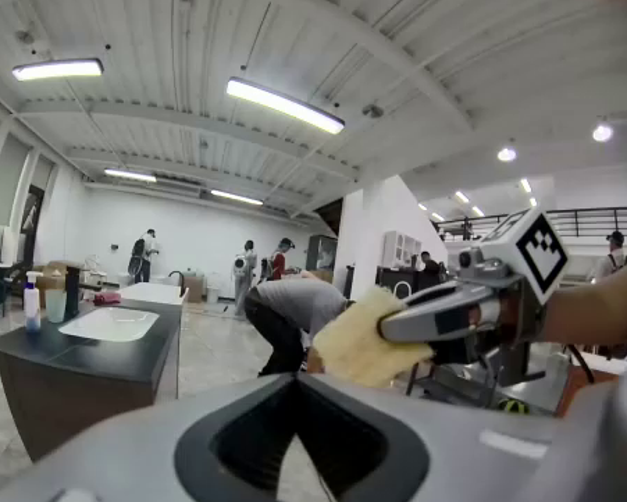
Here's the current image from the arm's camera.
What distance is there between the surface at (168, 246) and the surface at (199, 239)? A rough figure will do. 80 cm
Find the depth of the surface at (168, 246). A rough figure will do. 451 cm
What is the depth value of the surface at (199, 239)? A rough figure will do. 484 cm
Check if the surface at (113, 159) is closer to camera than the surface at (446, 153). no
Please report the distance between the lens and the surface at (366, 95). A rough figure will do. 195 cm
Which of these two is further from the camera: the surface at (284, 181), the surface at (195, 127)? the surface at (284, 181)
